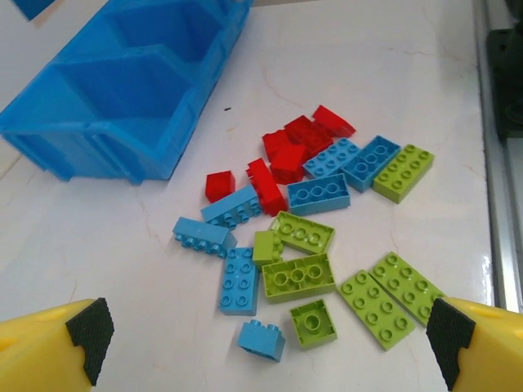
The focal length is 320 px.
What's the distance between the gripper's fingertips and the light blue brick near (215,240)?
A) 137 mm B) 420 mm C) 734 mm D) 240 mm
D) 240 mm
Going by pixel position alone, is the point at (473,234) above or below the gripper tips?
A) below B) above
B) above
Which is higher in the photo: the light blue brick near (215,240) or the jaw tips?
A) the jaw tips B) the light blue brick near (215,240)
B) the light blue brick near (215,240)
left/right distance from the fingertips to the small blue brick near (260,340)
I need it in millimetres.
Left: 4 mm.
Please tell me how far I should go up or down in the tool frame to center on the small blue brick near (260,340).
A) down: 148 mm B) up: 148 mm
A) down: 148 mm
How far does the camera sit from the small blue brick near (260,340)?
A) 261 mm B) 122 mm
A) 261 mm
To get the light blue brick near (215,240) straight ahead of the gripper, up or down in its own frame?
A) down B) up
A) down
